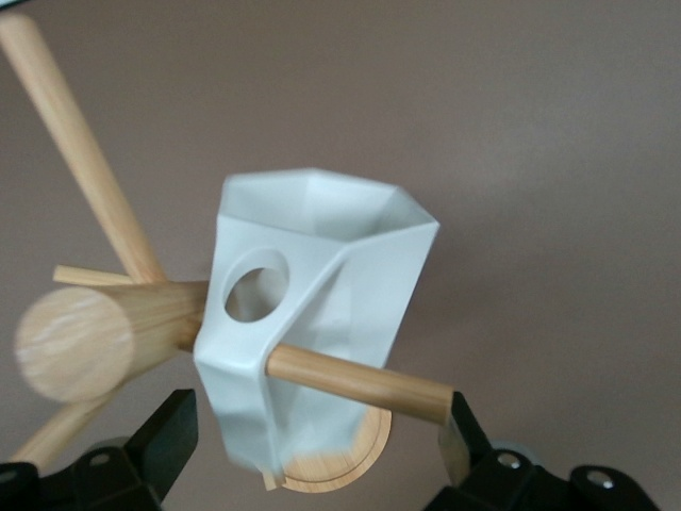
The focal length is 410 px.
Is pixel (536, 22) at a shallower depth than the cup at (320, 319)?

No

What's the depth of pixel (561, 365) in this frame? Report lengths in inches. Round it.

Approx. 15 inches

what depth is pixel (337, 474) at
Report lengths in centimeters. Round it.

Approx. 37 centimeters

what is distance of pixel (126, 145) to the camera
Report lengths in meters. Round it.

Approx. 0.37 meters

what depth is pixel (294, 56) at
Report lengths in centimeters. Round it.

Approx. 38 centimeters

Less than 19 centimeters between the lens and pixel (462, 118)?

No

